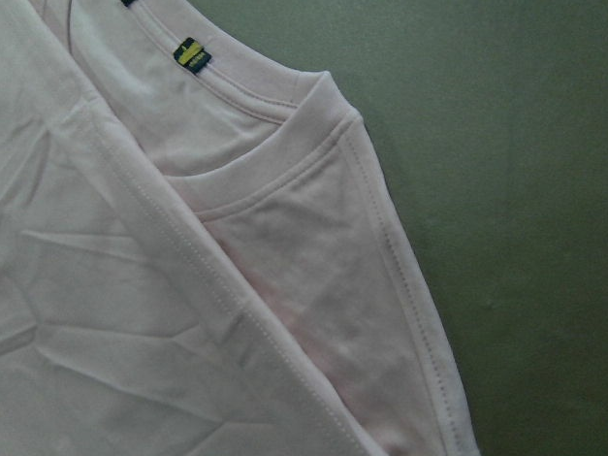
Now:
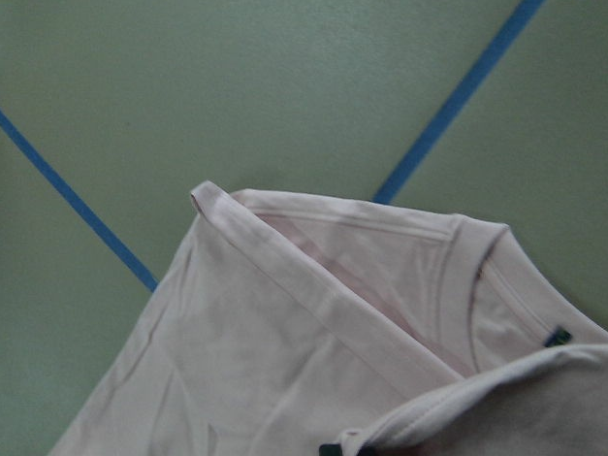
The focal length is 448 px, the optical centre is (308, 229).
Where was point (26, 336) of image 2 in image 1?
out of view
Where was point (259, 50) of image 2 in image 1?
out of view
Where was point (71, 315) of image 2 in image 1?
out of view
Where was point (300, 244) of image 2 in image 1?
out of view
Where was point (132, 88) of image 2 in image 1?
out of view
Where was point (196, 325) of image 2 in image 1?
out of view
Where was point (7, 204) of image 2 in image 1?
out of view
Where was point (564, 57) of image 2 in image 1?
out of view
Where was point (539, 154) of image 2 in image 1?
out of view
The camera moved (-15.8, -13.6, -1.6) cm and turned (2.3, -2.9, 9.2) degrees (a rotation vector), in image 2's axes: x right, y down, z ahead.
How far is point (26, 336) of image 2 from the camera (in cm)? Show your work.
In image 1: out of view, so can't triangulate
Depth by eye ≈ 34.6 cm
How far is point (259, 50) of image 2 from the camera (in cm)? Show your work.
In image 1: out of view, so can't triangulate
Depth by eye ≈ 28.9 cm
